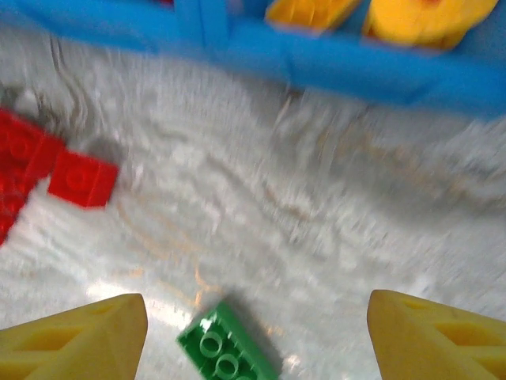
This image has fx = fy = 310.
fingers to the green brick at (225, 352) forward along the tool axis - 6 cm.
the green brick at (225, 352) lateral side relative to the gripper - Left.
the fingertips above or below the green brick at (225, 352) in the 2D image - Above.
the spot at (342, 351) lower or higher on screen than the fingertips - Lower.
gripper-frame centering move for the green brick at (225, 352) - 2 cm to the left; 10 cm down.
